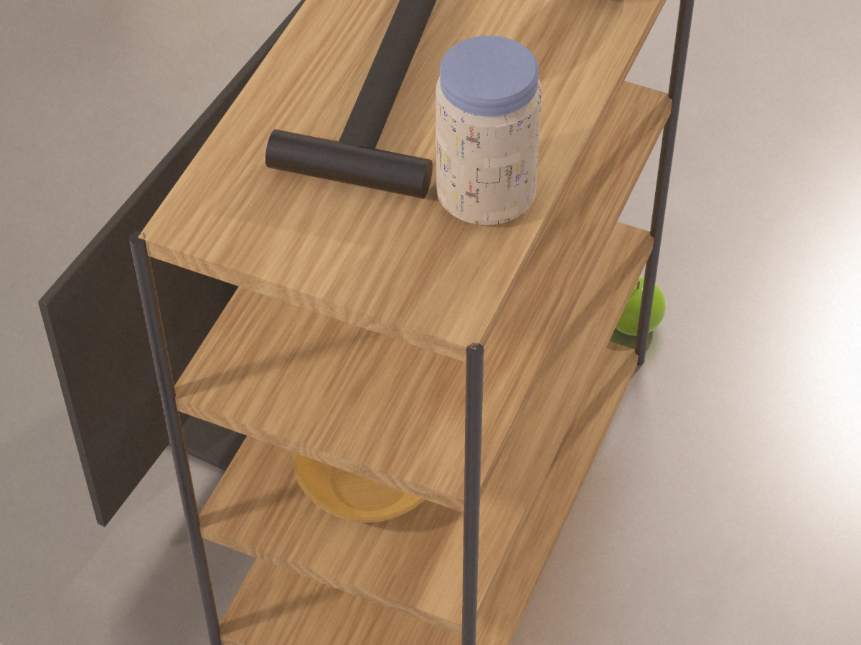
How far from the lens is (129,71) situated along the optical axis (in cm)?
210.7

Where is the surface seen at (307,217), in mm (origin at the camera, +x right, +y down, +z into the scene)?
(-82, -70, 1233)

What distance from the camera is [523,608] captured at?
164.6 centimetres

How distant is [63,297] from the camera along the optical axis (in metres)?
1.41

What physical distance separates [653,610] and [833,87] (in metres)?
0.72

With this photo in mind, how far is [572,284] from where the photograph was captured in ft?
4.67

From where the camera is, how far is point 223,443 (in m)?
1.77

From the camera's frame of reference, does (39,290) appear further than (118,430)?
Yes

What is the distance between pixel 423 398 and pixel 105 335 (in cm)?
29.7

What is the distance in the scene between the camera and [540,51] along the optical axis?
4.374 ft

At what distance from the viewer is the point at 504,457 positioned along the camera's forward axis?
153.4cm

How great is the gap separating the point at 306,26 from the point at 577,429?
57.4 cm

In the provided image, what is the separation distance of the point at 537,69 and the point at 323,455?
1.122 ft

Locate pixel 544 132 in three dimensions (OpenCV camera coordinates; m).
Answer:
(0.079, -0.133, 1.282)

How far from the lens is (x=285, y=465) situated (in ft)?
5.02

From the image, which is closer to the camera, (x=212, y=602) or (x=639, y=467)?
(x=212, y=602)
